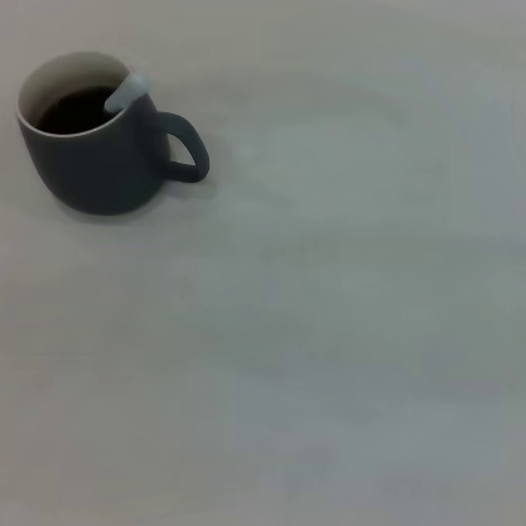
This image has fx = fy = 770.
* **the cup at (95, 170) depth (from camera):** 21.1 in
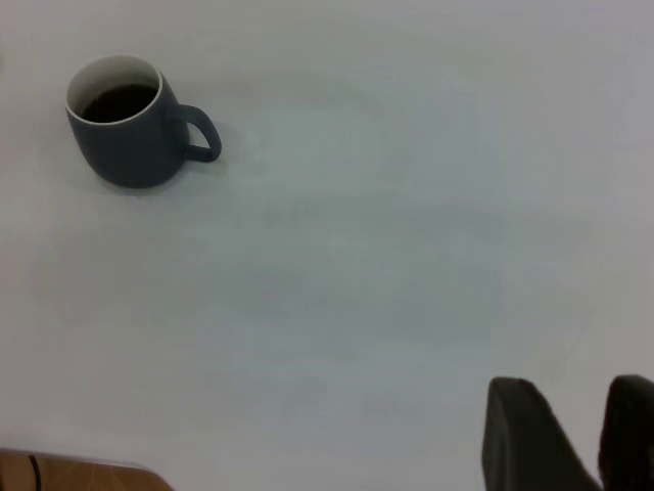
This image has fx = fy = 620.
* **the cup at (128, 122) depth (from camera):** 19.9 in
